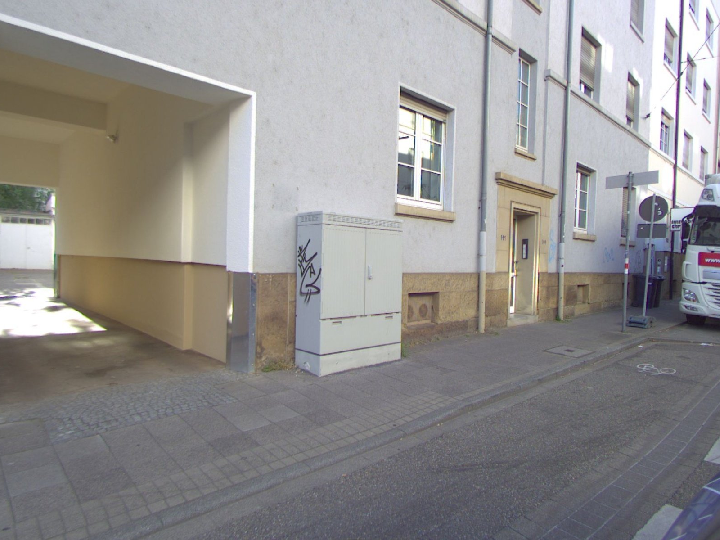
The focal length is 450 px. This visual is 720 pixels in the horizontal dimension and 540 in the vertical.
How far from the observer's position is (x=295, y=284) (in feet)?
18.0

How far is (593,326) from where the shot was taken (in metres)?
9.52

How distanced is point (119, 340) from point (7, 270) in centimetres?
1994

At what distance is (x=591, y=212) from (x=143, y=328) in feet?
37.9

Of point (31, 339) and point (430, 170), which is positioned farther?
point (430, 170)

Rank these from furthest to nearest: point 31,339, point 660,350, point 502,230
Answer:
point 502,230, point 660,350, point 31,339

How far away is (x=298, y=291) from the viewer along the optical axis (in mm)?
5483

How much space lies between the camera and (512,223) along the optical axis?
10.9 meters

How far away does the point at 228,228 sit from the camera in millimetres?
5300

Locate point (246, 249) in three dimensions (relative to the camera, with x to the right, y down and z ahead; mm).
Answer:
(-1308, -223, 5144)

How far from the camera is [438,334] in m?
7.48

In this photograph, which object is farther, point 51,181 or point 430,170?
point 51,181

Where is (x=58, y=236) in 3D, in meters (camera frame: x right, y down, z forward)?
(-8.42, -0.90, 12.46)

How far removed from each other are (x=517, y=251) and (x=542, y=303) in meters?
1.28

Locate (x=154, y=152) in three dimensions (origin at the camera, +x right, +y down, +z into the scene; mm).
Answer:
(-3217, -1773, 6957)

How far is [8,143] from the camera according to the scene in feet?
38.2

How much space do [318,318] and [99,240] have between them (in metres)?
6.58

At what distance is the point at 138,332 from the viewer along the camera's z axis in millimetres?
7283

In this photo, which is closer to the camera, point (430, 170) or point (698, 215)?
point (430, 170)

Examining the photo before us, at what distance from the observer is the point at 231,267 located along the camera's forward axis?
5.27 metres

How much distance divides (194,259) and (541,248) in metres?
7.44

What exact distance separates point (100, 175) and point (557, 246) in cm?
1032

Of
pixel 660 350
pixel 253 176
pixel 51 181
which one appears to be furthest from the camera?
pixel 51 181
